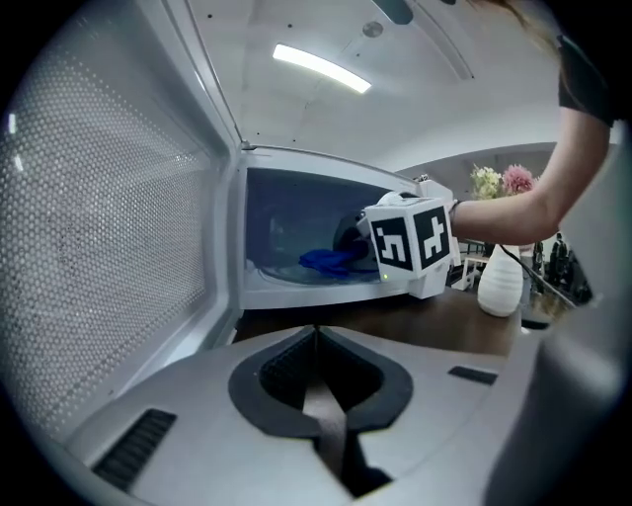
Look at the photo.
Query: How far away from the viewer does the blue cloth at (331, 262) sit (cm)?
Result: 27.0
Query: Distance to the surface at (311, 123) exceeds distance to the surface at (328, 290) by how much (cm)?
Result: 286.1
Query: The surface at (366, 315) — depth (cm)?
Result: 24.1
